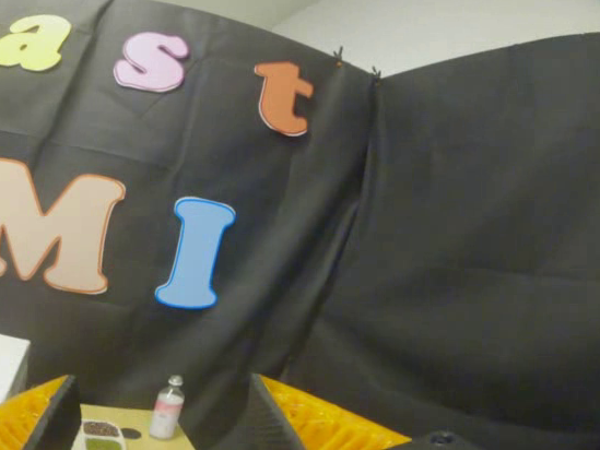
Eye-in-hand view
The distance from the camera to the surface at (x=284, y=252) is 95 centimeters.
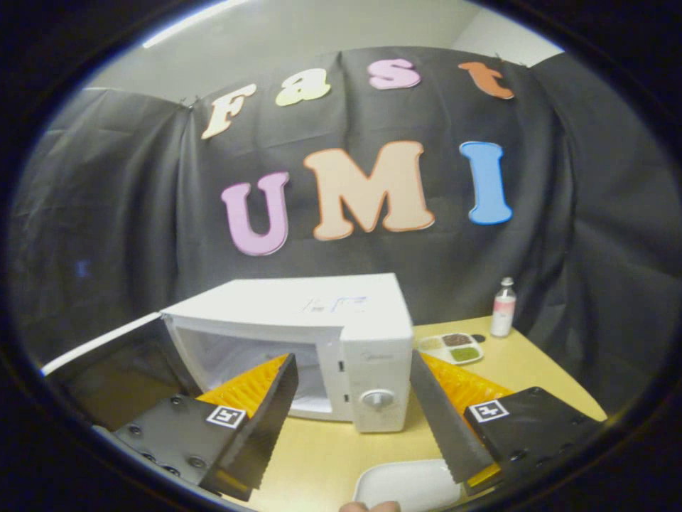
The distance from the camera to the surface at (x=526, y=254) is 58 centimeters.
